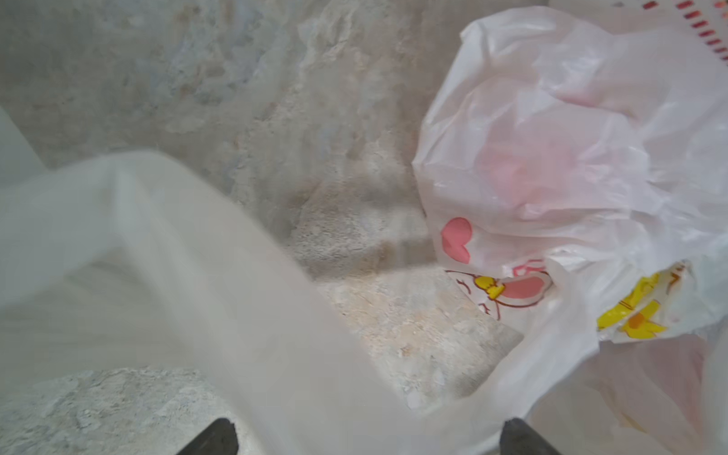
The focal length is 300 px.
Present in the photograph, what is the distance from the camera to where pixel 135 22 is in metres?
0.149

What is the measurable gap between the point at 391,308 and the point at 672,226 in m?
0.146

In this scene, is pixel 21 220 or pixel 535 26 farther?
pixel 535 26

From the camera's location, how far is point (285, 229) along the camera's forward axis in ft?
0.552

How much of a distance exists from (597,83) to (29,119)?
0.806 ft

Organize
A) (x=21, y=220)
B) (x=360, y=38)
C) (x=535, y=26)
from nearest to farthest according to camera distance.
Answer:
(x=21, y=220), (x=535, y=26), (x=360, y=38)

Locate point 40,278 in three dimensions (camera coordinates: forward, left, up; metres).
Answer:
(0.129, 0.135, -0.020)

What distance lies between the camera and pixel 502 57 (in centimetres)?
15.3

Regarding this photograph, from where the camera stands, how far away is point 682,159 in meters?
0.132

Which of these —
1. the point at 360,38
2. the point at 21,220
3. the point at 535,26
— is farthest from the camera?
the point at 360,38

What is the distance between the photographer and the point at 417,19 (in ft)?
0.682

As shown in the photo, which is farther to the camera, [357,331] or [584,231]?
[357,331]

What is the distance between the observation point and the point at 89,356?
5.23 inches

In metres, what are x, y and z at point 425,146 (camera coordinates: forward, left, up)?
(0.170, -0.034, 0.041)

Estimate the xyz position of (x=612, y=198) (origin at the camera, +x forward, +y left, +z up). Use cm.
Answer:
(13.8, -11.5, 1.2)

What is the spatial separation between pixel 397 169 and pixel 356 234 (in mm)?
48

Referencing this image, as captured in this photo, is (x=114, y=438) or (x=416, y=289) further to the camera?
(x=416, y=289)

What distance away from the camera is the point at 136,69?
148 mm

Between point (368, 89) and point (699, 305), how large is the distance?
0.767 feet

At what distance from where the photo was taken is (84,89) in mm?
140

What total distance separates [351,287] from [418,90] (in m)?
0.127

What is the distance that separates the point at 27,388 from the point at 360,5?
242 mm

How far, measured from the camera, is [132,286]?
5.54 inches
